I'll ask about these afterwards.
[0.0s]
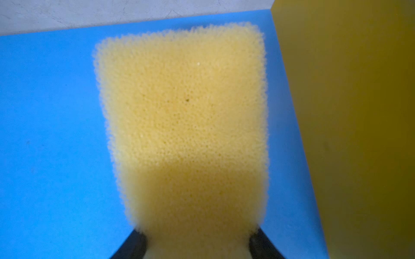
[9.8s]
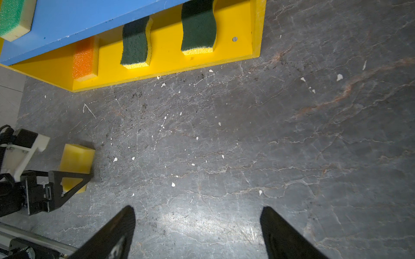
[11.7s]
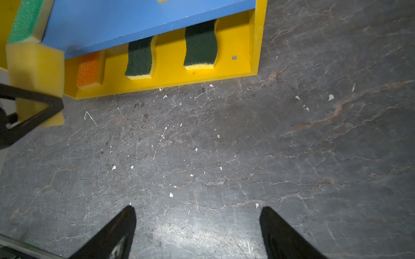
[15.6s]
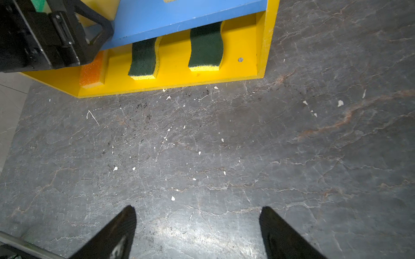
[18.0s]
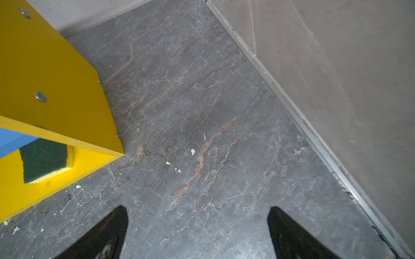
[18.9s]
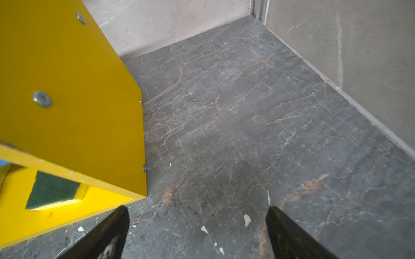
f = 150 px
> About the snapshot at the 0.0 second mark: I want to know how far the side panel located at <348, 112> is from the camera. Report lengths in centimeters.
7.5
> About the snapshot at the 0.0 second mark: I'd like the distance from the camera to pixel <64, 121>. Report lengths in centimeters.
11.8
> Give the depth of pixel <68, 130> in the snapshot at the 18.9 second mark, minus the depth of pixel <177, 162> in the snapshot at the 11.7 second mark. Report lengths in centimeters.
-19.1
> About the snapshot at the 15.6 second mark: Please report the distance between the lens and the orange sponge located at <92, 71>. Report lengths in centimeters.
39.7
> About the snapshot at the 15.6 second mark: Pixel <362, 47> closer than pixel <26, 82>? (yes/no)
Yes.
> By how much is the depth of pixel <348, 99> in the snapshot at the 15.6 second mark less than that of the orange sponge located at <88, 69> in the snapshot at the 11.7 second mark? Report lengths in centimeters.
17.2
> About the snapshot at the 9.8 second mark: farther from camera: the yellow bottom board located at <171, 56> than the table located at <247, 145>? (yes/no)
Yes.
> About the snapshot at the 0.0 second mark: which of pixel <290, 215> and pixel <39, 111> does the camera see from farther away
pixel <39, 111>
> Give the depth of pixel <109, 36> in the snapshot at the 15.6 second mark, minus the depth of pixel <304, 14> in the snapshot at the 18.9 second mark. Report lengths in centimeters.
-7.9
